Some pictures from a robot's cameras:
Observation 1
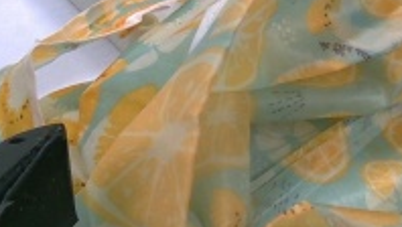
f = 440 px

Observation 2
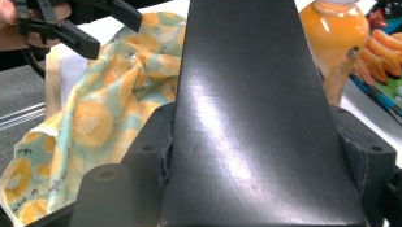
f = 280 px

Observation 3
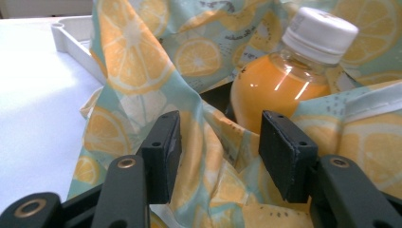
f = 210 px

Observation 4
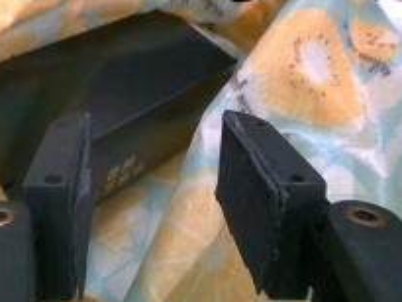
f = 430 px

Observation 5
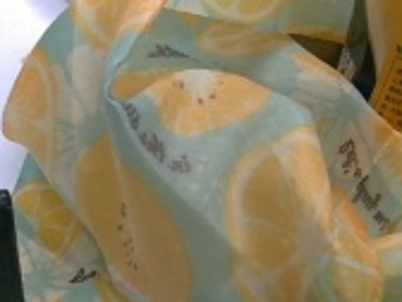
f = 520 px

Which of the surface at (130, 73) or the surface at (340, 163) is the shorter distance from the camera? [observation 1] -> Closer: the surface at (130, 73)
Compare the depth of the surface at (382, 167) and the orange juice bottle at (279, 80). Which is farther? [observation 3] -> That would be the orange juice bottle at (279, 80).
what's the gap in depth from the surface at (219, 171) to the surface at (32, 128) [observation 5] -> Roughly 3.1 cm.
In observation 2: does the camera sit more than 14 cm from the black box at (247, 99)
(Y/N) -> N
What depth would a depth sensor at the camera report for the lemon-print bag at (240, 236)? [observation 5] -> Depth: 9.8 cm.
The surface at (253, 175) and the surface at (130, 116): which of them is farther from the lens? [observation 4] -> The surface at (130, 116) is deeper.
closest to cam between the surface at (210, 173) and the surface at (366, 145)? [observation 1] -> Should be the surface at (210, 173).
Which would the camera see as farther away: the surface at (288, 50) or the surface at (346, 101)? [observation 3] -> The surface at (288, 50) is further away.
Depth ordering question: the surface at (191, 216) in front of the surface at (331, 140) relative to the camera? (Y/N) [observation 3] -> N
